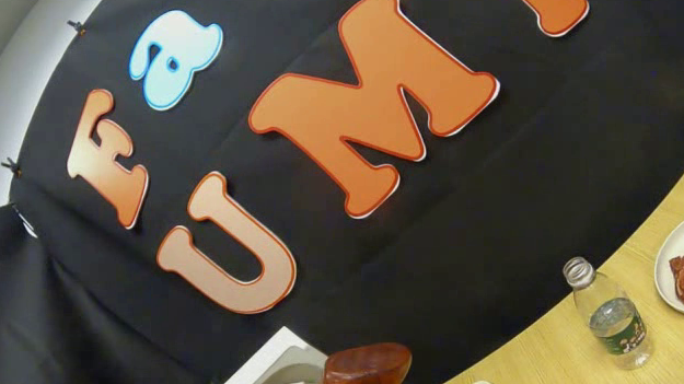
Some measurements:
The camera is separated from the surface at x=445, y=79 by 52 centimetres.
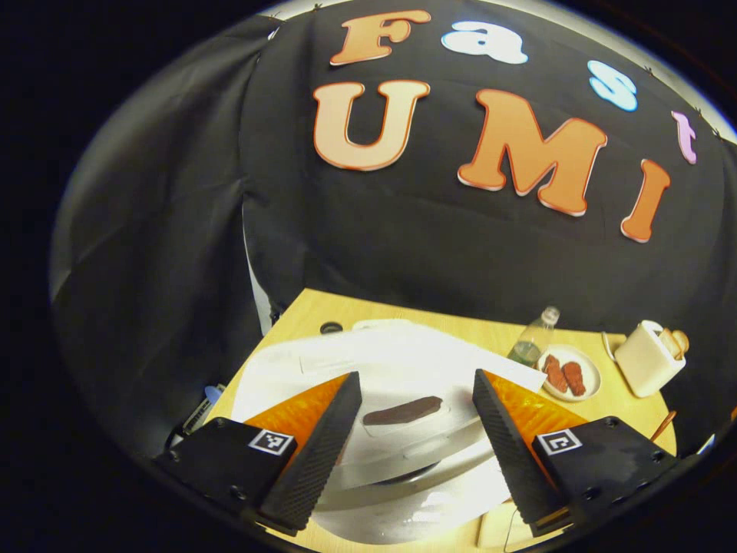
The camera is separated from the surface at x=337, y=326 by 65 centimetres.
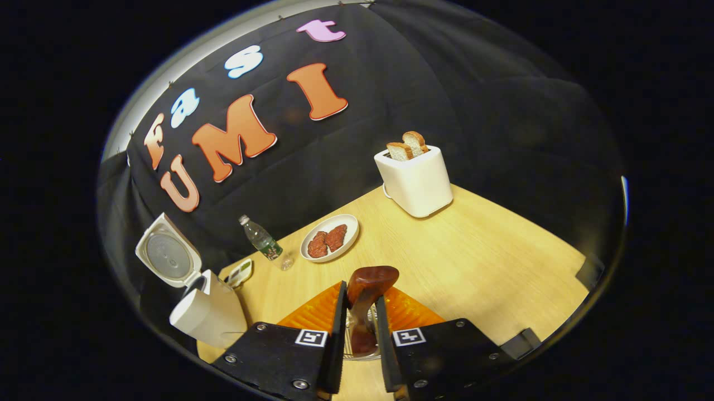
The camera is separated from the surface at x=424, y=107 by 59 centimetres.
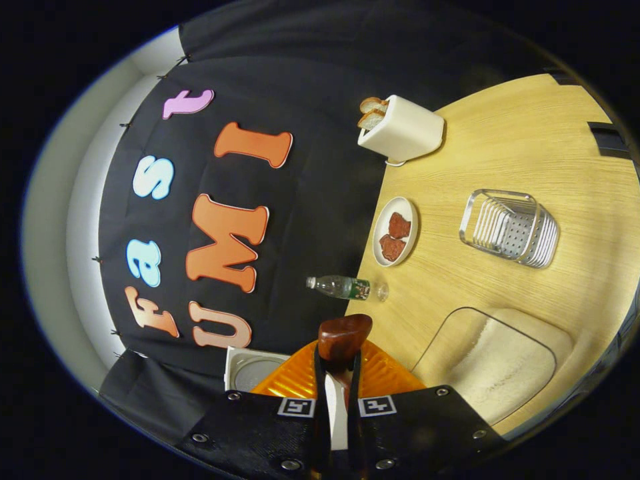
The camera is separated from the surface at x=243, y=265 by 75 centimetres.
